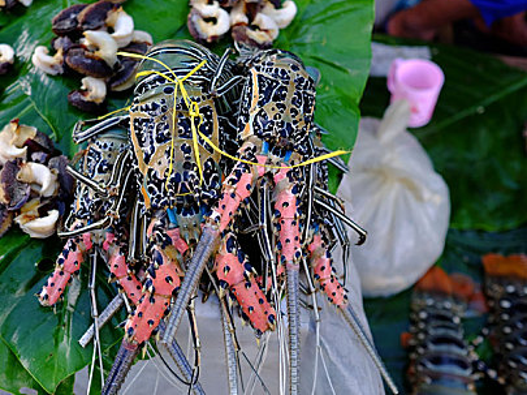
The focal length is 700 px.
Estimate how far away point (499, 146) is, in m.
1.22
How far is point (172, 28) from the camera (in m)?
0.81
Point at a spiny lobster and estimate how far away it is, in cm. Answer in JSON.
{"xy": [100, 232], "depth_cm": 59.9}
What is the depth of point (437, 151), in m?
1.22
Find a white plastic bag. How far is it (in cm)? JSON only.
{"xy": [394, 205], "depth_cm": 102.5}
